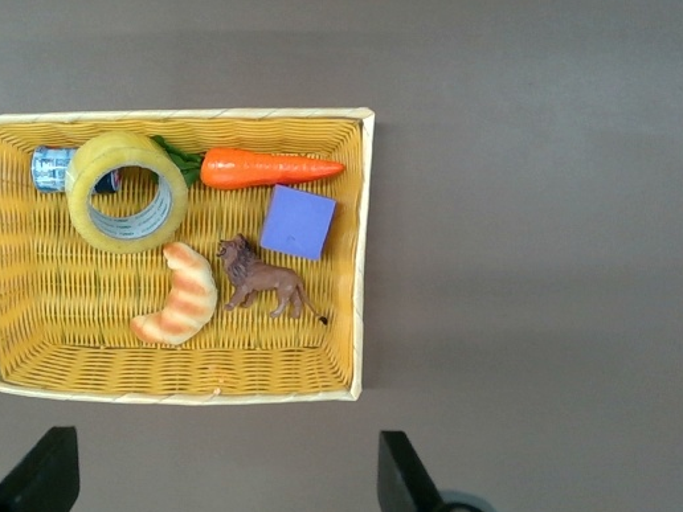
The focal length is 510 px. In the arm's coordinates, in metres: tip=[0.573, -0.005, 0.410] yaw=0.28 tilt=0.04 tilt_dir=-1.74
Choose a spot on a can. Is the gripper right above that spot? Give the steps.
Can: pixel (53, 168)
Where the gripper would land: (258, 259)
Offset right in the image ≈ -0.200 m
Offset up in the image ≈ 0.097 m
Image right, in the arm's axes = (cos(yaw), sin(yaw)) = (cos(0.28), sin(0.28)) = (0.961, 0.276)
Image up, in the arm's axes = (-sin(yaw), cos(yaw)) = (-0.276, 0.961)
Move = offset right × image right + offset up × image up = -0.200 × (0.961, 0.276) + 0.097 × (-0.276, 0.961) = (-0.219, 0.038) m
New position = tip + move = (0.573, -0.005) + (-0.219, 0.038) = (0.354, 0.033) m
Length of the move = √((-0.219)² + 0.038²) = 0.222 m
Lined up (within 0.02 m)? 0.222 ≥ 0.02, so no
